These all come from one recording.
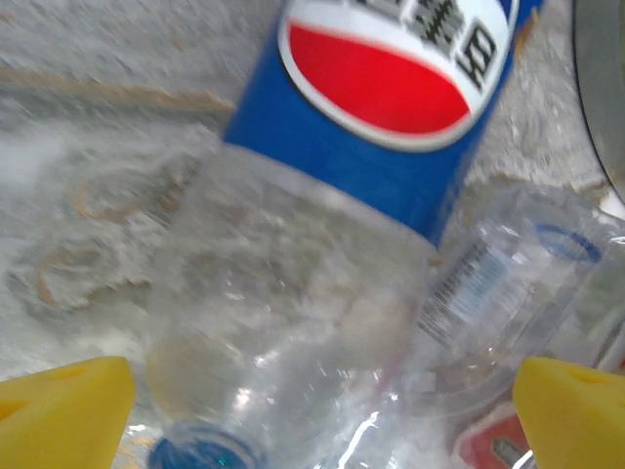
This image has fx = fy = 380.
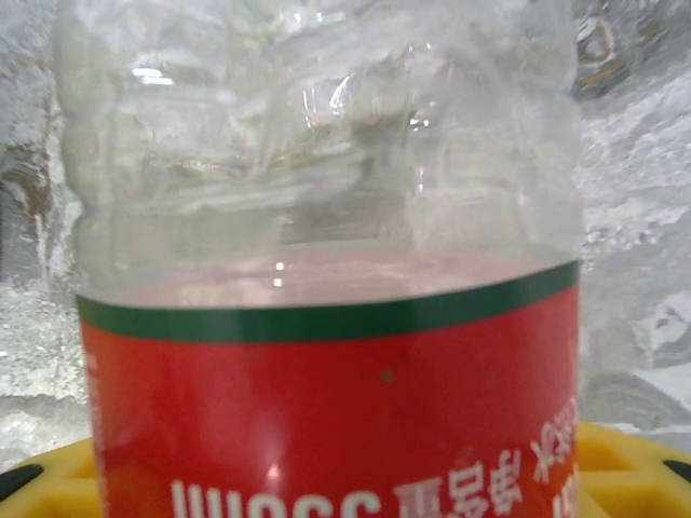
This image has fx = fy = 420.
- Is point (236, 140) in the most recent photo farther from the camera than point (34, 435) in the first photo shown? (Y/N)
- Y
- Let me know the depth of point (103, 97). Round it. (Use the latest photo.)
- 15 centimetres
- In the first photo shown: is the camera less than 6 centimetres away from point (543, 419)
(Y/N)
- N
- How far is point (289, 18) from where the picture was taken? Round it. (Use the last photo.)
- 14 centimetres
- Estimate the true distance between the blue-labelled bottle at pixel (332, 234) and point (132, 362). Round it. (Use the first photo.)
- 7 centimetres
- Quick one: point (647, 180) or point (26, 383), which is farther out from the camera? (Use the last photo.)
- Point (26, 383)
